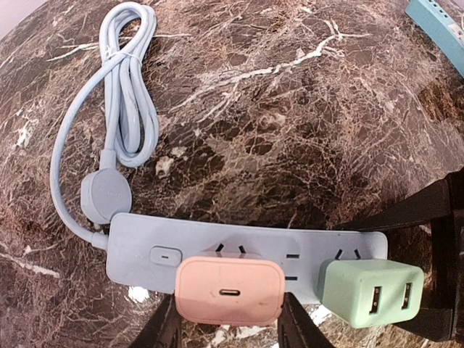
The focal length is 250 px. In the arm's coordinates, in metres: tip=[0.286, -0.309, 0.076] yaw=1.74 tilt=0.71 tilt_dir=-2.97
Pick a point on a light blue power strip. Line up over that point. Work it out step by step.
Light blue power strip: at (146, 243)
Spot straight below the gripper: (231, 306)
Gap right in the picture ≈ -0.048 m
Gap up in the picture ≈ 0.027 m
Picture right, in the arm's axes = (cos(yaw), sin(yaw)) = (cos(1.74), sin(1.74)) = (-0.168, 0.986)
Picture up, in the arm's axes = (-sin(yaw), cos(yaw)) = (-0.986, -0.168)
Move = gap right × picture right + gap up × picture up = -0.048 × (-0.168, 0.986) + 0.027 × (-0.986, -0.168) = (-0.019, -0.052) m
New position = tip + move = (0.286, -0.309) + (-0.019, -0.052) = (0.267, -0.361) m
Distance to move = √((-0.019)² + (-0.052)²) = 0.055 m
Lined up before moving (within 0.02 m)? 0.055 ≥ 0.02, so no
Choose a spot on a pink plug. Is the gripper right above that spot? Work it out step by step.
Pink plug: at (228, 289)
Spot straight below the gripper: (231, 306)
Gap right in the picture ≈ 0.000 m
Gap up in the picture ≈ 0.009 m
Picture right, in the arm's axes = (cos(yaw), sin(yaw)) = (cos(1.74), sin(1.74)) = (-0.168, 0.986)
Picture up, in the arm's axes = (-sin(yaw), cos(yaw)) = (-0.986, -0.168)
Move = gap right × picture right + gap up × picture up = 0.000 × (-0.168, 0.986) + 0.009 × (-0.986, -0.168) = (-0.009, -0.002) m
New position = tip + move = (0.286, -0.309) + (-0.009, -0.002) = (0.277, -0.311) m
Distance to move = √((-0.009)² + (-0.002)²) = 0.009 m
Lined up (within 0.02 m)? 0.009 < 0.02, so yes
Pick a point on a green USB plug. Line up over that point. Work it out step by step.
Green USB plug: at (369, 289)
Spot straight below the gripper: (231, 306)
Gap right in the picture ≈ 0.055 m
Gap up in the picture ≈ 0.004 m
Picture right, in the arm's axes = (cos(yaw), sin(yaw)) = (cos(1.74), sin(1.74)) = (-0.168, 0.986)
Picture up, in the arm's axes = (-sin(yaw), cos(yaw)) = (-0.986, -0.168)
Move = gap right × picture right + gap up × picture up = 0.055 × (-0.168, 0.986) + 0.004 × (-0.986, -0.168) = (-0.013, 0.054) m
New position = tip + move = (0.286, -0.309) + (-0.013, 0.054) = (0.273, -0.255) m
Distance to move = √((-0.013)² + 0.054²) = 0.056 m
Lined up before moving (within 0.02 m)? 0.056 ≥ 0.02, so no
